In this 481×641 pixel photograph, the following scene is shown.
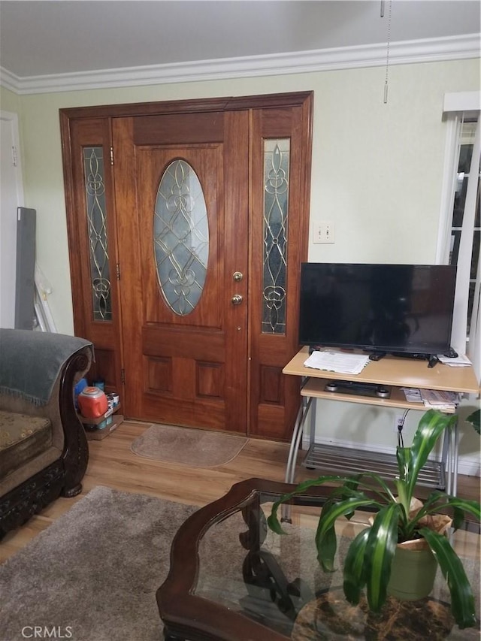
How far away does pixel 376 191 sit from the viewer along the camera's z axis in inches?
97.7

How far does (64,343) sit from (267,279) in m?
1.22

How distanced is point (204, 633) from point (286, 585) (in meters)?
0.32

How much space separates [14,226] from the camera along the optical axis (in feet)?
9.96

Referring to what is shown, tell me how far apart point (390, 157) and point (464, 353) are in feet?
3.67

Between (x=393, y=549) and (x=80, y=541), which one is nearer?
(x=393, y=549)

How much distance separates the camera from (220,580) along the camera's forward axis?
47.7 inches

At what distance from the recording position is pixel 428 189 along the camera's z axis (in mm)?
2400

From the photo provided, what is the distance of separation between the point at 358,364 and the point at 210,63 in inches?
74.8

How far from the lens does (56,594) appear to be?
1.66 meters

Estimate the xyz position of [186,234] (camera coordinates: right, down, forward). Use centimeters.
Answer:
(-35, -55, 288)

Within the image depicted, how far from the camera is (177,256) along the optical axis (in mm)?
2924

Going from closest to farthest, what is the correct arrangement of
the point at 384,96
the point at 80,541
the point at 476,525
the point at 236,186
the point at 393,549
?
1. the point at 393,549
2. the point at 476,525
3. the point at 80,541
4. the point at 384,96
5. the point at 236,186

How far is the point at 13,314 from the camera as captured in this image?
3.03 meters

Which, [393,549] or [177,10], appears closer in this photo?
[393,549]

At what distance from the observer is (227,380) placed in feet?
9.67

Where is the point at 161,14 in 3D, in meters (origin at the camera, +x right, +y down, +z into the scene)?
(-0.36, -1.40, 2.06)

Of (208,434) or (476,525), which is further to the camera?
(208,434)

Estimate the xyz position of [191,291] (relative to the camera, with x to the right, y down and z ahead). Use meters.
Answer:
(-0.32, -0.19, 2.93)

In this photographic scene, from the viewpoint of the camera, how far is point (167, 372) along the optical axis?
3.10 metres

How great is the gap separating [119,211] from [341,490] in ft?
7.74

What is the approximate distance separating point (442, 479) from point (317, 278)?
1.24 meters

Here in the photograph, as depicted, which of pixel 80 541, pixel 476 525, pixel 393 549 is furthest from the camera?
pixel 80 541
